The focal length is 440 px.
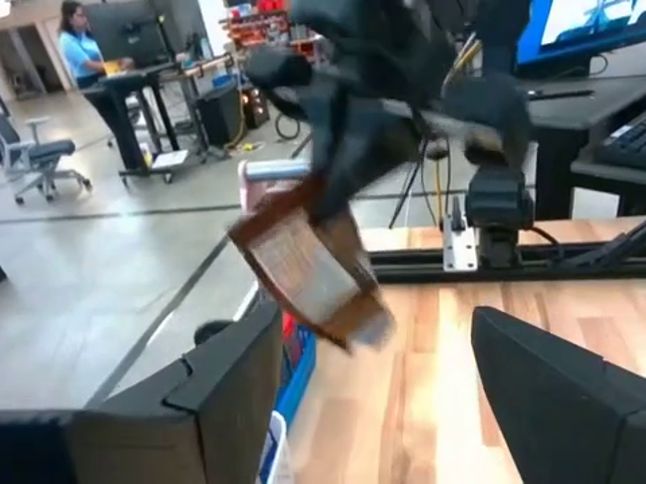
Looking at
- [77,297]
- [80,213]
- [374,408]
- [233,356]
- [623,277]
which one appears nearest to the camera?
[233,356]

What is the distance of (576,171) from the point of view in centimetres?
80.2

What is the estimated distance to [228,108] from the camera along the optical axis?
4.347m

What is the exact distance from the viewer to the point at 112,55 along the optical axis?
361.5 cm

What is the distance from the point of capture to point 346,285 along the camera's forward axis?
281 millimetres

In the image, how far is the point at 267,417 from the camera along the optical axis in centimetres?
9.2

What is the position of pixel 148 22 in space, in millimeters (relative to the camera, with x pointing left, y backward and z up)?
(1430, -3630, 1810)

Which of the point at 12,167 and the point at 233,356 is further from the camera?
the point at 12,167

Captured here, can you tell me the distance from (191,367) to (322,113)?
0.686ft

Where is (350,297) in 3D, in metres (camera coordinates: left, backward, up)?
(-0.018, -0.284, -0.036)

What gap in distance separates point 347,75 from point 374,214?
96.28 inches

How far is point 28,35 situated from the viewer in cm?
551.6

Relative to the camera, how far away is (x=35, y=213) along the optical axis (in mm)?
3920

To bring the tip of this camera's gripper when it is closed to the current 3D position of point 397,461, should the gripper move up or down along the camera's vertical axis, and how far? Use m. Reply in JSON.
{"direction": "down", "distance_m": 0.199}

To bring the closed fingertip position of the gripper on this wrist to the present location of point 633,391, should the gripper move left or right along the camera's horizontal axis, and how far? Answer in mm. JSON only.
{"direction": "right", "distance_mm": 31}

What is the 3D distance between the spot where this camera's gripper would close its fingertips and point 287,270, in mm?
155

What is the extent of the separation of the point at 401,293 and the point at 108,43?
12.619ft

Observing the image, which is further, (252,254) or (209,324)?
(209,324)

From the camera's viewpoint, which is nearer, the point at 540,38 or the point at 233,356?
the point at 233,356

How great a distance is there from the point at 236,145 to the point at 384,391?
4275 millimetres

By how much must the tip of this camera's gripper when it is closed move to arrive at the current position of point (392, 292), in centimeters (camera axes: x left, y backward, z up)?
(-9.3, -56.0, -5.8)

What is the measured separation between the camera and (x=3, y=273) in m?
2.941

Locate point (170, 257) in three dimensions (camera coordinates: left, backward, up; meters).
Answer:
(0.948, -2.749, -0.097)

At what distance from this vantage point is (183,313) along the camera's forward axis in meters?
2.206

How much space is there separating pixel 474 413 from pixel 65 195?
4.589m

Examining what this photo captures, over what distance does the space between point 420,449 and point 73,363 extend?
81.04 inches

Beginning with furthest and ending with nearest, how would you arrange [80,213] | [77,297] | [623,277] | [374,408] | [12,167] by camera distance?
[12,167] > [80,213] > [77,297] > [623,277] > [374,408]
